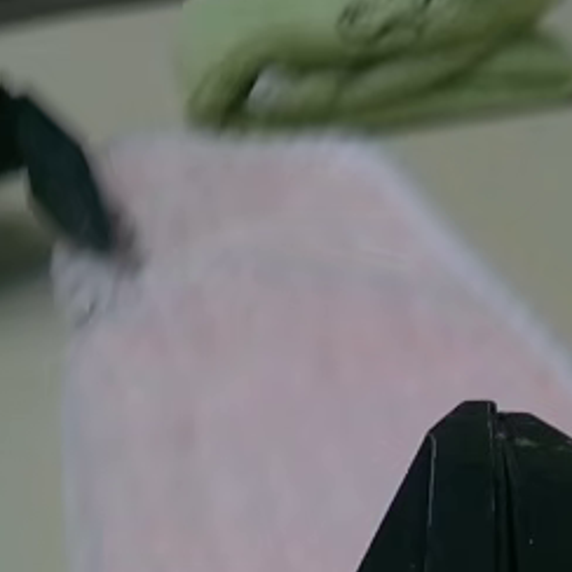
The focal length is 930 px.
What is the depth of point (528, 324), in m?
0.246
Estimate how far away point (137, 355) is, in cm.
24.6
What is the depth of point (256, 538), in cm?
19.0
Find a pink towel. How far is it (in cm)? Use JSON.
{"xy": [263, 371], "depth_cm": 23.4}
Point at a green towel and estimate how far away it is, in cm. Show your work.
Position in the image: (369, 38)
Edge pixels: (182, 66), (544, 14)
Apparent size = √((544 - 182)² + (66 - 14)²) = 366 px
Physical size ≈ 15.8 cm
Depth = focal length · physical size / apparent size = 930 · 15.8 / 366 = 40.1 cm
